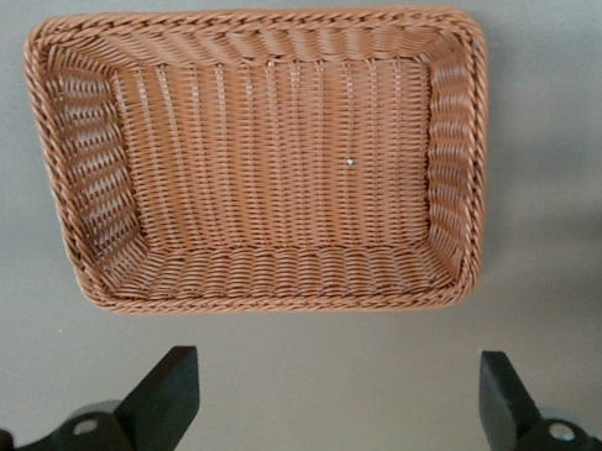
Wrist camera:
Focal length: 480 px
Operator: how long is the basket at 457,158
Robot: About 34.5 cm
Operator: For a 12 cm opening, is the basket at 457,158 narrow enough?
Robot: No
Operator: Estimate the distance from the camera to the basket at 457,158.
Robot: About 39.5 cm
